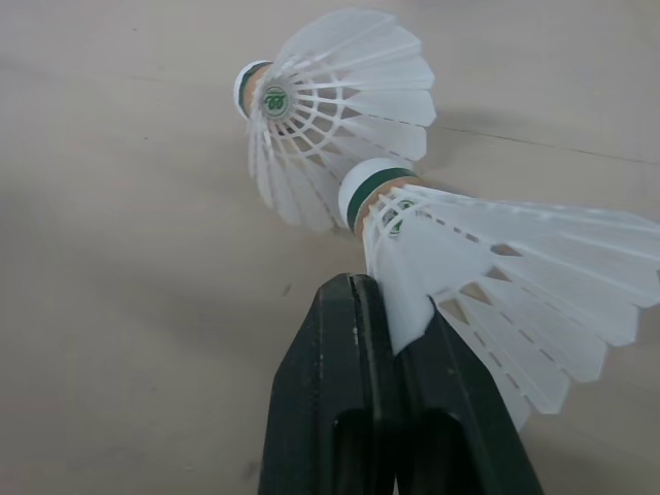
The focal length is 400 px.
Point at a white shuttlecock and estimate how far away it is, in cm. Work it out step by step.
Position in the image: (342, 98)
Edge pixels: (251, 174), (423, 58)
Apparent size = sqrt((423 - 251)**2 + (174 - 58)**2) = 207 px
Physical size ~ 7.8 cm
Distance = focal length * physical size / apparent size = 400 * 7.8 / 207 = 15.1 cm
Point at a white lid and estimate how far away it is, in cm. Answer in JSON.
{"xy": [245, 69], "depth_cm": 16.0}
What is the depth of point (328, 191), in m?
0.151
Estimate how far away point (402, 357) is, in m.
0.063
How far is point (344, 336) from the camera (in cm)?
6.5
